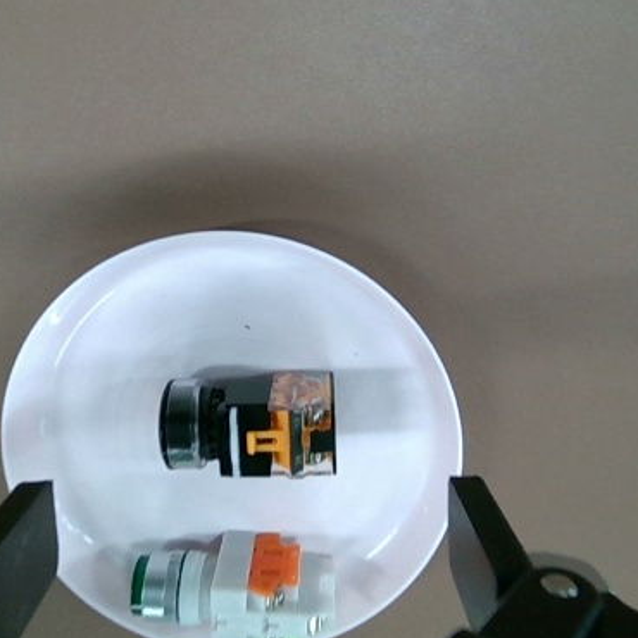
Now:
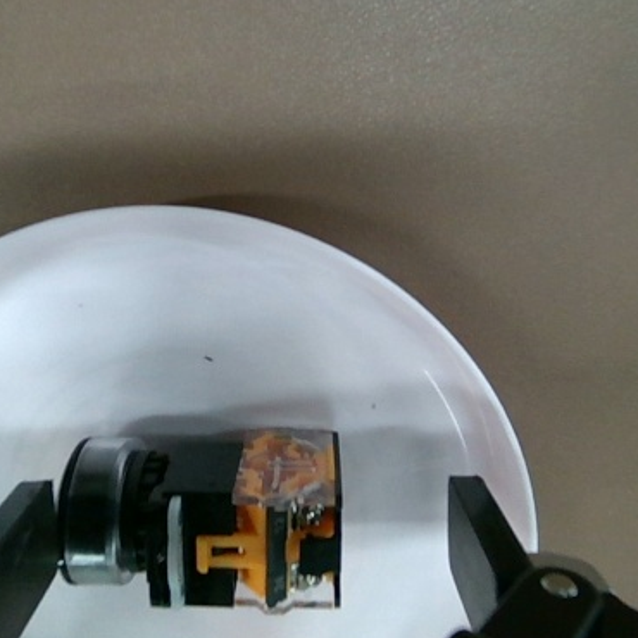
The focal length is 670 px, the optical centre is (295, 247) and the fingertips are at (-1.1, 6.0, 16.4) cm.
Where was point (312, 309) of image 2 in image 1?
[315, 292]
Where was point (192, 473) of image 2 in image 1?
[241, 396]
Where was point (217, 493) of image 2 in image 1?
[258, 404]
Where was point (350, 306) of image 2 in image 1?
[339, 289]
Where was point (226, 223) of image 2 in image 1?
[258, 240]
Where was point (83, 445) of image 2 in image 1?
[171, 384]
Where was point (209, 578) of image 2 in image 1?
[255, 458]
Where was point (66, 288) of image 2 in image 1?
[153, 285]
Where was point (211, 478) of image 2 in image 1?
[253, 398]
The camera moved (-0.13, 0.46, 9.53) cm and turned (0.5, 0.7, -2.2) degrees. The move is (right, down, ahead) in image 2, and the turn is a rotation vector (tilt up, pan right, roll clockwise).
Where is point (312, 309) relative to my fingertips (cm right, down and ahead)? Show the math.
Match in image 1: (315, 292)
Lens distortion: small, but the point shifts too little to triangulate reliably
Depth ≈ 16.9 cm
Right of the camera = (x - centre x) × depth / focal length = (312 - 295) × 16.9 / 670 = 0.4 cm
Down from the camera = (y - centre y) × depth / focal length = (309 - 247) × 16.9 / 670 = 1.6 cm
Offset = (right, down, depth) - fingertips = (0.4, 1.6, 16.9) - (-1.1, 6.0, 16.4) = (1.5, -4.4, 0.5) cm
Between the fingers? no
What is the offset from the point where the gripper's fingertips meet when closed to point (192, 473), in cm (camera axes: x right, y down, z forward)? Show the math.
Match in image 1: (241, 396)
Lens distortion: small
With the camera's turn undone = (241, 396) rotated by (-0.5, -0.7, 2.2) degrees = (227, 400)
Disparity in y = 400 - 473 = -73 px
Pixels from centre = 400 - 247 = 153 px
Depth = (focal length × move down - pixels from centre × move ahead) / disparity = (670 × 0.46 - 153 × 9.53) / (-73) = (308.2 - 1458.09) / (-73) = -1149.89 / (-73) = 15.8 cm
Right of the camera = (x - centre x) × depth / focal length = (192 - 295) × 15.8 / 670 = -2.4 cm
Down from the camera = (y - centre y) × depth / focal length = (473 - 247) × 15.8 / 670 = 5.3 cm
Offset = (right, down, depth) - fingertips = (-2.4, 5.3, 15.8) - (-1.1, 6.0, 16.4) = (-1.3, -0.7, -0.6) cm
Between the fingers? yes
